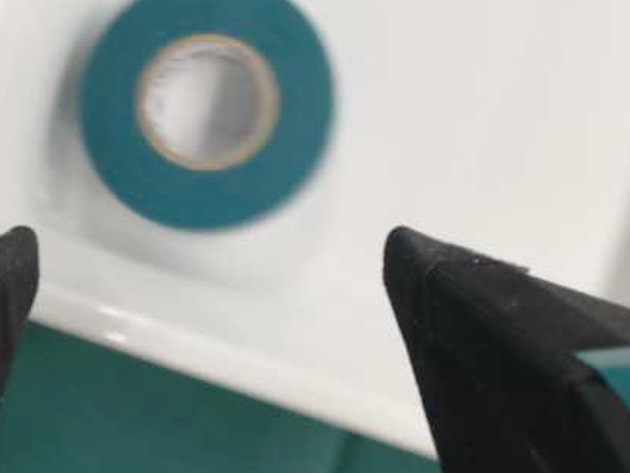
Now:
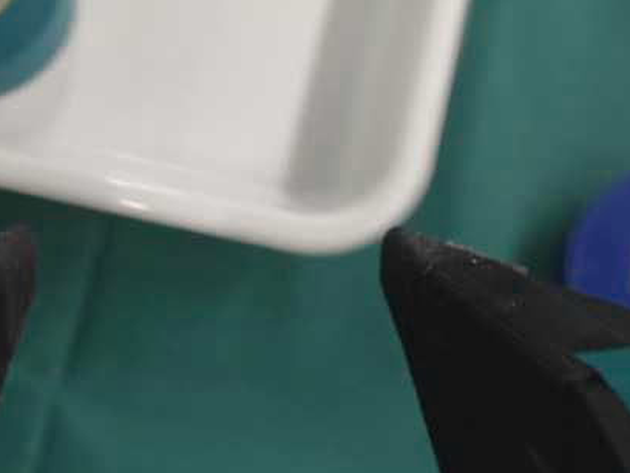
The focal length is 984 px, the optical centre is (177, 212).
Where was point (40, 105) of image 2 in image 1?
[285, 248]
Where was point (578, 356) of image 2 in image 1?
on the gripper
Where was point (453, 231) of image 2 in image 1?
out of view
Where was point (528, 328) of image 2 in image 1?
on the gripper
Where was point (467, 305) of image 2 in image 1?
on the gripper
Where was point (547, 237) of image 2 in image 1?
out of view
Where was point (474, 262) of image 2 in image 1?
on the gripper
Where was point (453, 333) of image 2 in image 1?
on the gripper
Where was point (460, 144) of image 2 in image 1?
out of view
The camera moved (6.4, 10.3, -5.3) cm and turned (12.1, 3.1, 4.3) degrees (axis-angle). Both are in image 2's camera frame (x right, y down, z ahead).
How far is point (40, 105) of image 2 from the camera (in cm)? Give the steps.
Match in image 1: (285, 248)
Lens distortion: small
With the camera's turn undone = (285, 248) rotated by (-12.1, -3.1, -4.3) degrees = (244, 454)
Parallax in y = 454 - 105 = 349 px
Pixels from centre = 454 - 212 = 242 px
Depth = (focal length * move down - pixels from centre * move ahead) / parallax = (984 * 10.3 - 242 * (-5.3)) / 349 = (10135.2 - (-1282.6)) / 349 = 11417.8 / 349 = 32.7 cm
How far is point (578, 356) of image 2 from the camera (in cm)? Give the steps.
Match in image 1: it moves with the camera, so can't triangulate
Depth by eye ≈ 10.2 cm
